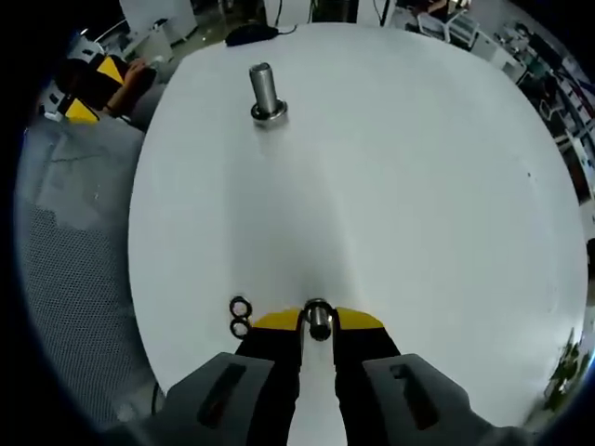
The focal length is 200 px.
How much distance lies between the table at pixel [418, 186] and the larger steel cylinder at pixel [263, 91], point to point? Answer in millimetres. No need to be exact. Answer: About 161 millimetres, straight-line.
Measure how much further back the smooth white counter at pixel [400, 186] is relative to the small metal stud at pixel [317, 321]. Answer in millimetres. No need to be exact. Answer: It's 43 millimetres farther away.
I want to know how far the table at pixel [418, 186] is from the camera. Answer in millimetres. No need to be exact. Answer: It's about 159 millimetres away.
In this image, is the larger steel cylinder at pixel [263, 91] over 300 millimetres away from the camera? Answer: No.
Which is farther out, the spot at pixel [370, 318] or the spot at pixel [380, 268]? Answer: That's the spot at pixel [380, 268].
